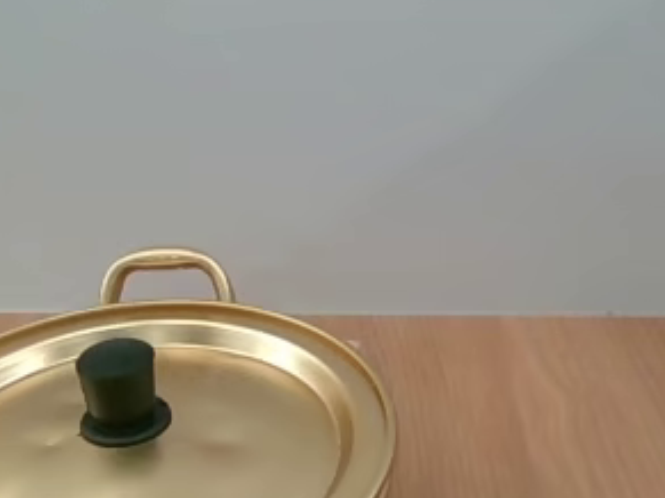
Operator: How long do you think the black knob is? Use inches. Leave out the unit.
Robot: 1.3
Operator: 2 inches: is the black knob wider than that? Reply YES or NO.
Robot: NO.
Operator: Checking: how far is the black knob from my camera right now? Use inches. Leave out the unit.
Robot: 10.1
